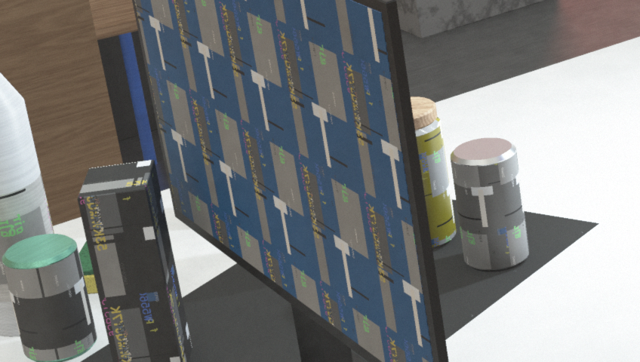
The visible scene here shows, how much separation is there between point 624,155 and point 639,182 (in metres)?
0.080

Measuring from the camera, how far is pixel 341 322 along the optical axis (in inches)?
60.98

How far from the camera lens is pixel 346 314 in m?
1.535

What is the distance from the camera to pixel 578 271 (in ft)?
6.232

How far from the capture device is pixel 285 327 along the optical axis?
1.884 metres

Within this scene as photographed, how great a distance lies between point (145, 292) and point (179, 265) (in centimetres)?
29.2

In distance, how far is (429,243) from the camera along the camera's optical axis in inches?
53.79

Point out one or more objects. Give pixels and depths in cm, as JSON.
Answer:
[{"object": "can", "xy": [50, 298], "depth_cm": 186.1}]

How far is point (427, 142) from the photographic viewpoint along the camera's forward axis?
6.404ft

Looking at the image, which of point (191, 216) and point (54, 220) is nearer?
point (191, 216)

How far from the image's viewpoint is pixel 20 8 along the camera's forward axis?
3.246 metres

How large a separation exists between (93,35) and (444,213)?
145.6 centimetres

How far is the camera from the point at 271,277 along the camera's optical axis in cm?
166.7

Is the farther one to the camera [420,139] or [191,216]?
[420,139]

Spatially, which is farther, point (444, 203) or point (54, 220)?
point (54, 220)

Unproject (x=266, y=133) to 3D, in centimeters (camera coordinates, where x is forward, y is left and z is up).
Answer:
(157.1, 4.3, 3.9)

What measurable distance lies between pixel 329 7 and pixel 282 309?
0.598 meters

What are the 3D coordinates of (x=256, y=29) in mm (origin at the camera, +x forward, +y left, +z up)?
(1521, 50, 120)
